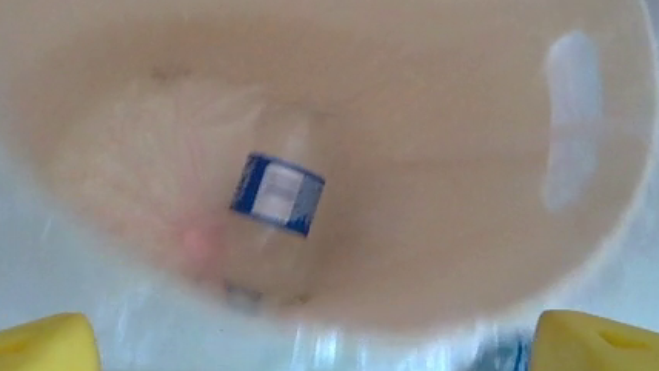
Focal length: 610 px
Hey, if someone wanted to slide the blue-labelled bottle located at (277, 194) so it lines up with the gripper, would they push it right or left in the photo? Right
Should the gripper be moved down or up in the picture so that it moves away from the crinkled bag liner located at (319, 345)? Up
Against the crinkled bag liner located at (319, 345), is the blue-labelled bottle located at (277, 194) farther from or nearer to the camera? Reply farther or closer. Farther
